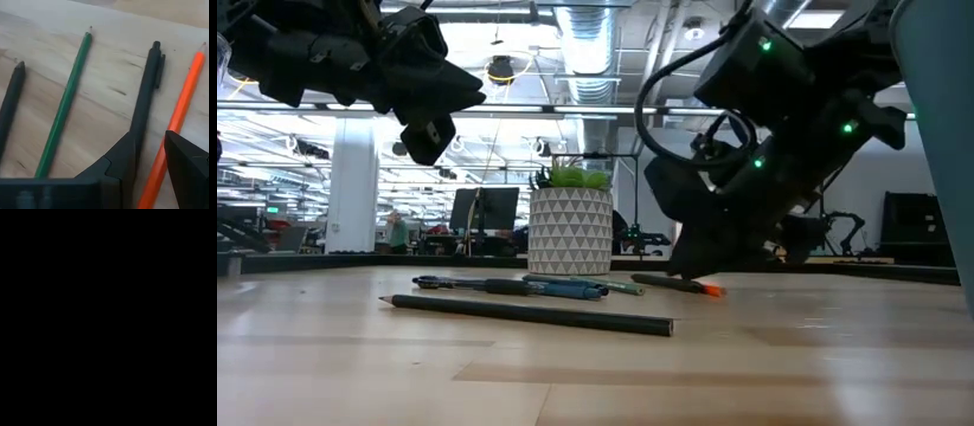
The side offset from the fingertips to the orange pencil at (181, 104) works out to 2.2 centimetres right.
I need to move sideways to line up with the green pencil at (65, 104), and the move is 6.4 centimetres left.
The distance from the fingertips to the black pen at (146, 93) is 3.6 centimetres.
